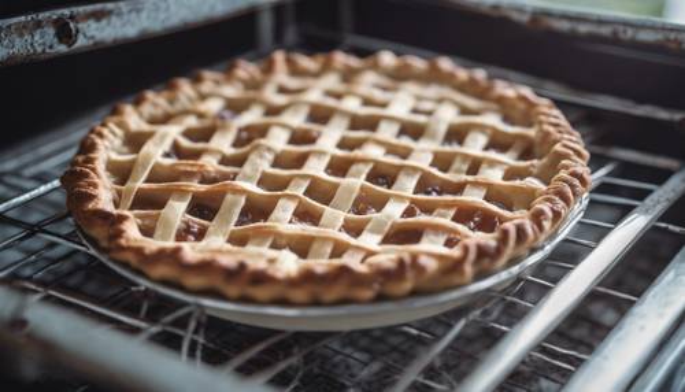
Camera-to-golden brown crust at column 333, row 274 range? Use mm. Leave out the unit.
508
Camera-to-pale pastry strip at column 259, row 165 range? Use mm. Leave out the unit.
612
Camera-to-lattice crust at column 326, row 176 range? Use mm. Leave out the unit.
599
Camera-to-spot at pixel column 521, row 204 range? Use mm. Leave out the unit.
584
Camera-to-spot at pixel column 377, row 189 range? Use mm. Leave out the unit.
588
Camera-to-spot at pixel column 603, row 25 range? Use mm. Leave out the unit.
681
